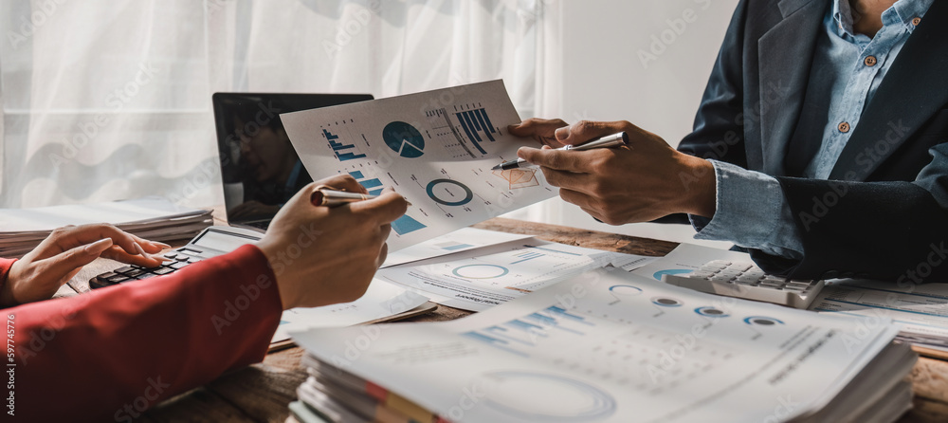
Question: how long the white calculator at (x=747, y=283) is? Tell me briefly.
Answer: Roughly 0.151 m.

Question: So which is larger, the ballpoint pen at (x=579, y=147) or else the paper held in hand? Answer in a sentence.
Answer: I think the paper held in hand.

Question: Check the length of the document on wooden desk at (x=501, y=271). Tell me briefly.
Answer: 0.312 m.

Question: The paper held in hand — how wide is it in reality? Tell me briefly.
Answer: Somewhere near 0.178 m.

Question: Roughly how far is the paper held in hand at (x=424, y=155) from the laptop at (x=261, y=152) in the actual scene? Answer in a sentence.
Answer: My estimate is 0.420 m.

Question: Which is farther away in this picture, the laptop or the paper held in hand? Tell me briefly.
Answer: Looks like the laptop.

